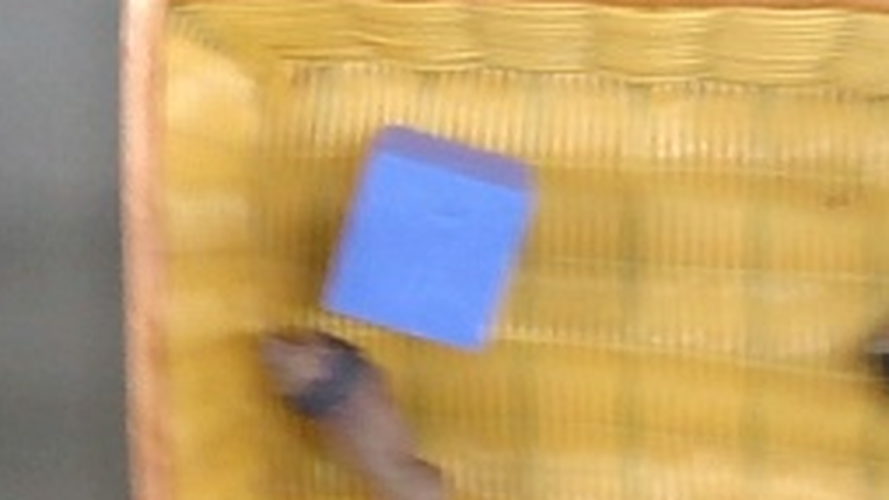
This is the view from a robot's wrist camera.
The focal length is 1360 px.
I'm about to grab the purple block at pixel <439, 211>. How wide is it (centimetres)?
roughly 6.1 centimetres

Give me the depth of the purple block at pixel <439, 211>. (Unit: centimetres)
roughly 48.0 centimetres

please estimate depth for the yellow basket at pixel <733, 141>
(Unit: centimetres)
roughly 52.8 centimetres

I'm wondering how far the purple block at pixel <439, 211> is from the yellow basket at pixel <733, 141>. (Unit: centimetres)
roughly 12.7 centimetres

